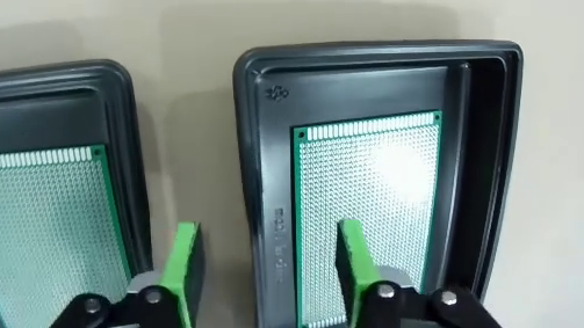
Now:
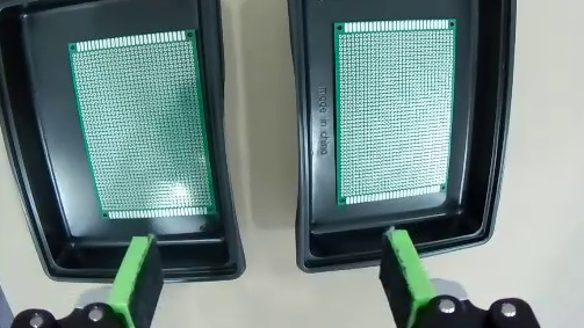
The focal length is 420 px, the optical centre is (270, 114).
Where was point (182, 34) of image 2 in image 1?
[88, 151]
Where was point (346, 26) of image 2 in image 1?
[309, 131]
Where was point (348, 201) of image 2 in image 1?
[311, 327]
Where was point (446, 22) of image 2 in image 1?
[430, 116]
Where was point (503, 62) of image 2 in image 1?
[499, 163]
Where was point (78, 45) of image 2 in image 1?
out of view
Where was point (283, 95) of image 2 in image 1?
[228, 221]
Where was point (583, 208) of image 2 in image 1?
[556, 278]
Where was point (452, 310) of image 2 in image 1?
on the gripper
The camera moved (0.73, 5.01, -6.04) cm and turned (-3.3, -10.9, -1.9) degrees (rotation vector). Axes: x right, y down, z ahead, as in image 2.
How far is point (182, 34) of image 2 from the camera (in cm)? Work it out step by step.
Same point in image 1: (88, 151)
Lens distortion: too large to triangulate
Depth by eye ≈ 23.6 cm
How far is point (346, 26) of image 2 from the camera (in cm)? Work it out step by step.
Same point in image 1: (309, 131)
Lens distortion: small
Without the rotation = (309, 131) rotated by (3.3, 10.9, 1.9) degrees = (392, 110)
Parallax in y = 110 − 26 = 84 px
Pixels from centre = 110 − 114 = -4 px
Depth = (focal length × move down − pixels from centre × move ahead) / parallax = (420 × 5.01 − (-4) × (-6.04)) / 84 = (2104.2 − 24.16) / 84 = 2080.04 / 84 = 24.8 cm
